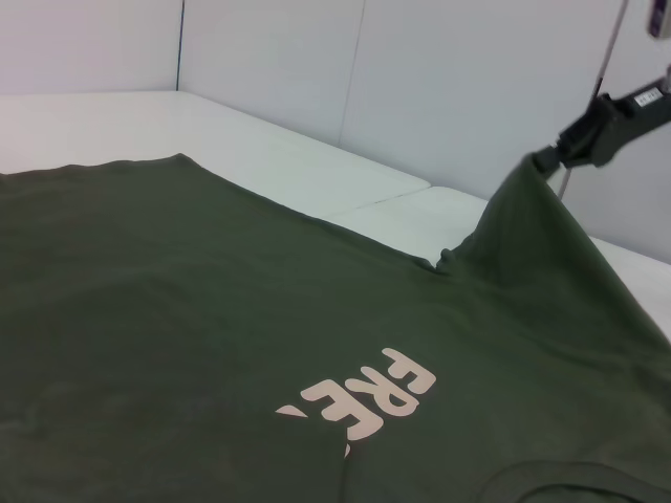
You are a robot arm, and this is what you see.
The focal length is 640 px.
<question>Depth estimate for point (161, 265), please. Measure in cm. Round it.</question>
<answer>around 56 cm</answer>
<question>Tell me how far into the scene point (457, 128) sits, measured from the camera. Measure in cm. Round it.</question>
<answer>around 94 cm</answer>
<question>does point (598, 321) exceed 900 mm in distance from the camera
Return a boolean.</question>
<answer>false</answer>
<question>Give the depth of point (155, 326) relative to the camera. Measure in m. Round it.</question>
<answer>around 0.47 m</answer>
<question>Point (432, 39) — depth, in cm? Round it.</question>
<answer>around 92 cm</answer>
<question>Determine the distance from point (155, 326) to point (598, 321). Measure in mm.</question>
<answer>around 369 mm</answer>
